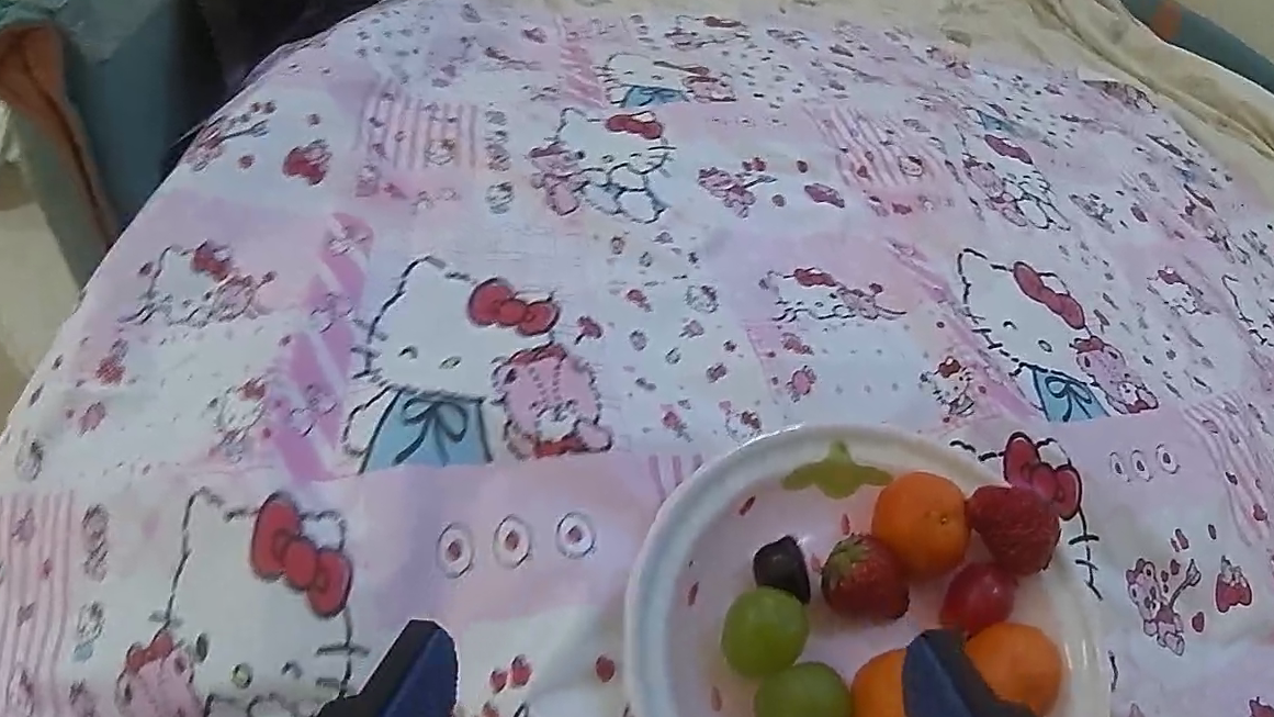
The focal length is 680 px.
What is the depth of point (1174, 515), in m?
0.287
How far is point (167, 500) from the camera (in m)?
0.204
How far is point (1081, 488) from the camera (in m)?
0.287
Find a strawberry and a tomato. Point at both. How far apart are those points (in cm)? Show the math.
Strawberry: at (865, 575), depth ~ 24.2 cm
Tomato: at (980, 595), depth ~ 24.6 cm
Offset across the image ~ 5.2 cm
Depth offset = 24.6 - 24.2 = 0.4 cm
Total distance = sqrt(offset across the image**2 + depth offset**2) = sqrt(5.2**2 + 0.4**2) = 5.2 cm
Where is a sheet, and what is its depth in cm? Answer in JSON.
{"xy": [565, 224], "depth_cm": 35.7}
